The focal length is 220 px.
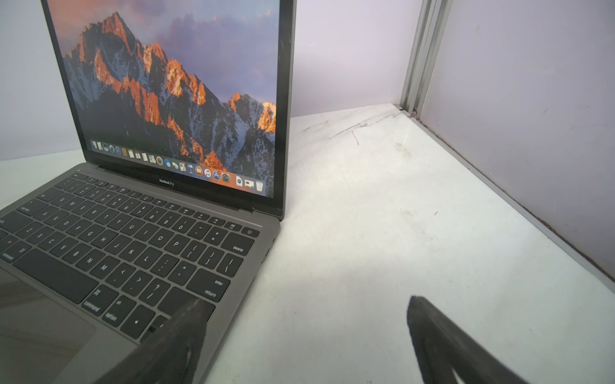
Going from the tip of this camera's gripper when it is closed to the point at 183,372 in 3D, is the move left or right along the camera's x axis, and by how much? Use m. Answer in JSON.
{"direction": "left", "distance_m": 0.046}

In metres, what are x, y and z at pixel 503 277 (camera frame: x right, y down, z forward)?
(0.159, 0.067, 0.171)

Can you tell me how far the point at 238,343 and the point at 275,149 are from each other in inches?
5.50

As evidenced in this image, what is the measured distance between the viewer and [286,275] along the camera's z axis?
0.594 ft

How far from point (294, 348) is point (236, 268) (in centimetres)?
7.1

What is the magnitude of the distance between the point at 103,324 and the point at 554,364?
0.969ft

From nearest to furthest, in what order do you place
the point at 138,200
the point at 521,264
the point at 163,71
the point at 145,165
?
the point at 521,264, the point at 163,71, the point at 138,200, the point at 145,165

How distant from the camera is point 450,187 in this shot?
0.25m

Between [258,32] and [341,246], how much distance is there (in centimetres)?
17.8

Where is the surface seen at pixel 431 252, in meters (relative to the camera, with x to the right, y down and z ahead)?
(0.112, 0.053, 0.189)

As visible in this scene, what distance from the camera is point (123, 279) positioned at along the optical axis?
0.572ft

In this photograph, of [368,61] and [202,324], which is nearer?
[202,324]

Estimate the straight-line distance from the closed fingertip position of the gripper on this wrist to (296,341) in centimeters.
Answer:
7.1

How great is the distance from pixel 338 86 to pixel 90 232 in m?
0.38

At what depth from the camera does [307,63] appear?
1.166 feet

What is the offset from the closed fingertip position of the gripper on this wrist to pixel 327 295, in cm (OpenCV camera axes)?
(1.8, 2.8, 7.3)

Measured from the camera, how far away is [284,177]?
0.647ft

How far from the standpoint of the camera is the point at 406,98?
410 millimetres

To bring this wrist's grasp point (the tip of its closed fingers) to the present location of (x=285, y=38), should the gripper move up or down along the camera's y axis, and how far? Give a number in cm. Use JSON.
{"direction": "up", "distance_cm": 15.3}

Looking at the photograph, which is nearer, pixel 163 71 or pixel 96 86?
pixel 163 71

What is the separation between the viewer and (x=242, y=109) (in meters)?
0.19

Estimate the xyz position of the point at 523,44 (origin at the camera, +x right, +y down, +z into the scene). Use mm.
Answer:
(242, -147, 237)

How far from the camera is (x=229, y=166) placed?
215mm

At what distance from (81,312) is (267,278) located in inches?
5.34

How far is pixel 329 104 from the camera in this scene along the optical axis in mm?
400

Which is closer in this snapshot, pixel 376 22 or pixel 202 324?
pixel 202 324

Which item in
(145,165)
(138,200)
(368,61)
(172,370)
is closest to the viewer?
(172,370)
